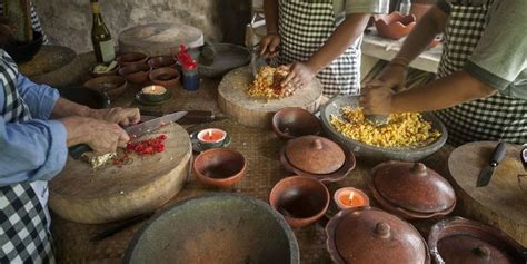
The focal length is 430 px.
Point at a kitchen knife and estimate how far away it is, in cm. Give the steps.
Location: (132, 132)
Endpoints: (69, 154), (186, 113)
Apparent size = √((186 - 69)² + (154 - 113)²) = 124 px
Real size ≈ 33.4 cm
Distance from the camera = focal length · real size / apparent size = 430 · 33.4 / 124 = 115.8 cm
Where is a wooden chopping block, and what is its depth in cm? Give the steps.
Location: (122, 183)
Endpoints: (51, 208), (190, 157)
Apparent size = √((190 - 51)² + (208 - 157)²) = 148 px
Real size ≈ 35.0 cm
Distance from the camera = focal length · real size / apparent size = 430 · 35.0 / 148 = 101.7 cm
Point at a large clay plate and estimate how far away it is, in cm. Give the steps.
Location: (374, 149)
Endpoints: (320, 119), (438, 149)
Apparent size = √((438 - 320)² + (149 - 119)²) = 122 px
Real size ≈ 32.9 cm
Distance from the camera = focal length · real size / apparent size = 430 · 32.9 / 122 = 116.0 cm
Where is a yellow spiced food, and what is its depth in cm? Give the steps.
Location: (388, 132)
Endpoints: (330, 121), (440, 135)
Apparent size = √((440 - 330)² + (135 - 121)²) = 111 px
Real size ≈ 32.1 cm
Distance from the camera = focal length · real size / apparent size = 430 · 32.1 / 111 = 124.4 cm
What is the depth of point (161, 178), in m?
1.035
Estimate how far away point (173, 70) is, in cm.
163.0
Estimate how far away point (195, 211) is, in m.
0.925
